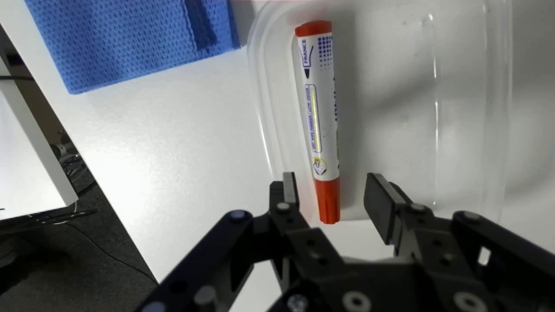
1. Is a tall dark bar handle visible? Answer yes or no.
no
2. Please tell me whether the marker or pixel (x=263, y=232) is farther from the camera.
marker
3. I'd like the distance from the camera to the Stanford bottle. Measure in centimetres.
not in view
